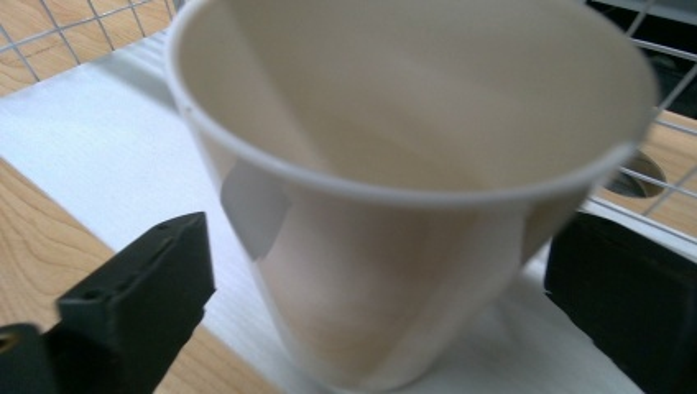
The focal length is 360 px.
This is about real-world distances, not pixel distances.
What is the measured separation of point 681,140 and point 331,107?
254mm

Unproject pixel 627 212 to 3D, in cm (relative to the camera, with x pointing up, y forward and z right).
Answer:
(-0.8, 17.5, 13.8)

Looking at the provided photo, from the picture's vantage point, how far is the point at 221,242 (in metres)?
0.15

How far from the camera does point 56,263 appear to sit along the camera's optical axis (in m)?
0.16

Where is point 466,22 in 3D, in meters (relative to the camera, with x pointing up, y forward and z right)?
(0.039, 0.080, 0.027)

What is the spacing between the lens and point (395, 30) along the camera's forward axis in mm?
88

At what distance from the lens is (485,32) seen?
0.08m

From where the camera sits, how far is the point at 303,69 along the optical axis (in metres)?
0.09

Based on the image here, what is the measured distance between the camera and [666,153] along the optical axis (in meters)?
0.22

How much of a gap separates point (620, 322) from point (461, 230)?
0.173 feet

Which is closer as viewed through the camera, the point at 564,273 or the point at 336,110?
the point at 564,273

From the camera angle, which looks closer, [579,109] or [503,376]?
[579,109]

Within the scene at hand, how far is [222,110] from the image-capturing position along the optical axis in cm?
7.2

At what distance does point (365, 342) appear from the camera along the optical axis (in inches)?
2.89

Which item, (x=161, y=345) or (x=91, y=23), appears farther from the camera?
(x=91, y=23)

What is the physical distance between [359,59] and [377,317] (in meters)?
0.07

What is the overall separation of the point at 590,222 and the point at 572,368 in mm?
74

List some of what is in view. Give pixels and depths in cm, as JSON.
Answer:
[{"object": "cup", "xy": [387, 271], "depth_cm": 4.8}]
